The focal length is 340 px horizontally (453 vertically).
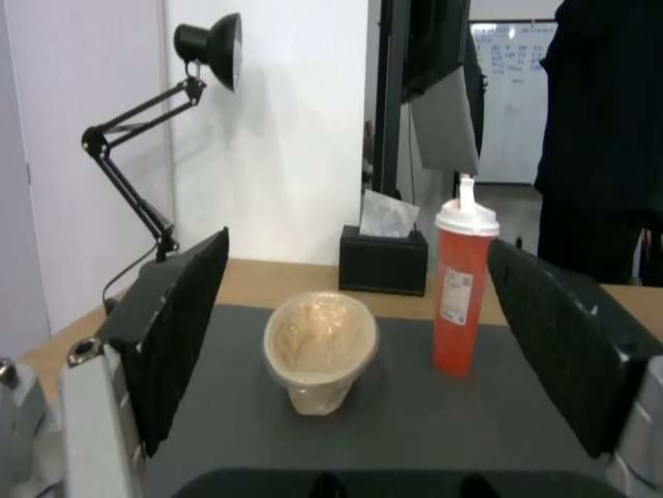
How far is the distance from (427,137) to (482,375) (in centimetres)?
170.8

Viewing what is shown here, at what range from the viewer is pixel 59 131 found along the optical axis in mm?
898

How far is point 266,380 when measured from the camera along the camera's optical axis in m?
0.478

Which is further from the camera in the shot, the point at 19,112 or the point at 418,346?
the point at 19,112

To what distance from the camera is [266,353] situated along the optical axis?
41.4 cm

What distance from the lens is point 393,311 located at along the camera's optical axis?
2.293 feet

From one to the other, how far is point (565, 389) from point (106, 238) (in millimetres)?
1101

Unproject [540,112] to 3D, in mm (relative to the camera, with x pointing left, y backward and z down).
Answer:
(-1607, -2520, -778)

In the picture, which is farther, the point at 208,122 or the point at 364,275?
the point at 208,122

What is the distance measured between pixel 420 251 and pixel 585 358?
2.259ft

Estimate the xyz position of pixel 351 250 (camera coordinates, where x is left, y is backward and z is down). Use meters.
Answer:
(-0.051, -0.754, 0.001)

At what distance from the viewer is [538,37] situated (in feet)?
7.936

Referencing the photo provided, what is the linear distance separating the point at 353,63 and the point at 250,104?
11.10 inches

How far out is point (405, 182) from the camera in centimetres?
282.3

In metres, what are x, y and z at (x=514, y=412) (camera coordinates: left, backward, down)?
(-0.245, -0.437, 0.161)

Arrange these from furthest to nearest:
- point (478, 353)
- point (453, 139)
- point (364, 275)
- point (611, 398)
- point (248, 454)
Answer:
1. point (453, 139)
2. point (364, 275)
3. point (478, 353)
4. point (248, 454)
5. point (611, 398)

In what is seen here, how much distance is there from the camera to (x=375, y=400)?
1.484 ft

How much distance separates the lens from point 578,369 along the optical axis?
8.5 cm

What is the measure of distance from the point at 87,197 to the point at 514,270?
1.103m

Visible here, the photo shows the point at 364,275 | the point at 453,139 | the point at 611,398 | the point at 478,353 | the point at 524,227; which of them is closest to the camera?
the point at 611,398

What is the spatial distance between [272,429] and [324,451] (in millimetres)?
67

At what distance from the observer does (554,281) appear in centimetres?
9.3

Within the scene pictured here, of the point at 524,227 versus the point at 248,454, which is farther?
the point at 524,227
